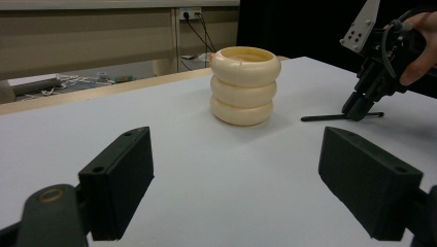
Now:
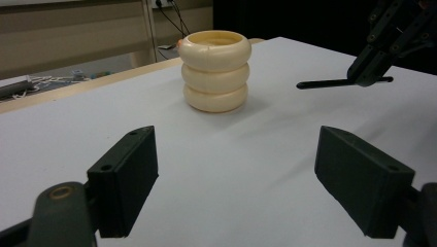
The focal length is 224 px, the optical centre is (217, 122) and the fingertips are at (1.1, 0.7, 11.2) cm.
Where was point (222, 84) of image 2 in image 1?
[249, 99]
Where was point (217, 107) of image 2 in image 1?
[243, 120]
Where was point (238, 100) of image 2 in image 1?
[263, 115]
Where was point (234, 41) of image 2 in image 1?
[264, 59]
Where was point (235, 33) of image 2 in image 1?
[265, 51]
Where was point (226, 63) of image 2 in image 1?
[255, 79]
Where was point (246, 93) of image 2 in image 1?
[271, 109]
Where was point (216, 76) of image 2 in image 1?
[245, 91]
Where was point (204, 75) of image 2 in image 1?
[233, 89]
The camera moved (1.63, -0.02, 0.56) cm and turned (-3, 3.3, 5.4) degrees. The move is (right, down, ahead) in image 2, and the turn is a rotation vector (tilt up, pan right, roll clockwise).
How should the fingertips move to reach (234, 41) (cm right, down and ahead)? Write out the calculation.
In image 1: (264, 59)
Lens distortion: small
With the camera's turn undone = (264, 59) rotated by (3, -3.3, -5.4) degrees = (245, 43)
Shift in x = 245 - 234 = 11 px
Pixels from centre = 245 - 217 = 28 px
Depth = (focal length · move right - pixels from centre · move ahead) / shift = (224 · 1.63 - 28 · 0.56) / 11 = (365.12 - 15.68) / 11 = 349.44 / 11 = 31.8 cm
Right of the camera = (x - centre x) · depth / focal length = (234 - 217) · 31.8 / 224 = 2.4 cm
Down from the camera = (y - centre y) · depth / focal length = (41 - 122) · 31.8 / 224 = -11.5 cm
Offset = (right, down, depth) - fingertips = (2.4, -11.5, 31.8) - (1.1, 0.7, 11.2) = (1.3, -12.2, 20.6) cm
Would closing now pinch that exact spot? no
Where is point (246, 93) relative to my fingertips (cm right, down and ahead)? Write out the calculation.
In image 1: (271, 109)
Lens distortion: small
With the camera's turn undone = (271, 109) rotated by (3, -3.3, -5.4) degrees = (256, 93)
Shift in x = 256 - 246 = 10 px
Pixels from centre = 256 - 217 = 39 px
Depth = (focal length · move right - pixels from centre · move ahead) / shift = (224 · 1.63 - 39 · 0.56) / 10 = (365.12 - 21.84) / 10 = 343.28 / 10 = 34.3 cm
Right of the camera ≈ 4.5 cm
Down from the camera ≈ -4.6 cm
Offset = (right, down, depth) - fingertips = (4.5, -4.6, 34.3) - (1.1, 0.7, 11.2) = (3.4, -5.3, 23.1) cm
Would closing now pinch that exact spot? no
